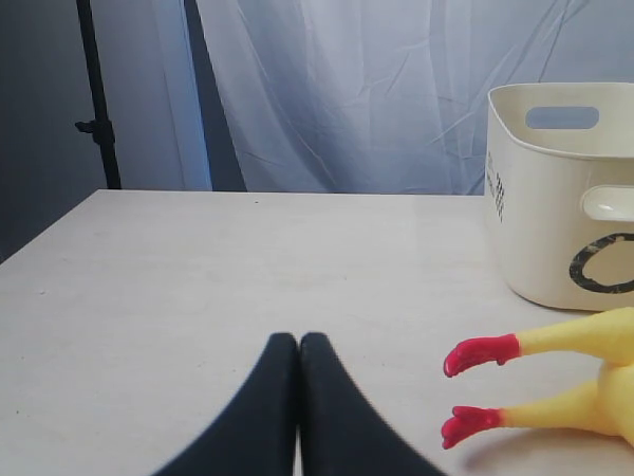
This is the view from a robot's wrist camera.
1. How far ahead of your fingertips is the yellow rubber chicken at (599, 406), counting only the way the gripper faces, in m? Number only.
0.158
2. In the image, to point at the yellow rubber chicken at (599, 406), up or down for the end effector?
down
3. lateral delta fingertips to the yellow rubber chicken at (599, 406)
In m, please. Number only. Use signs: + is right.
+0.182
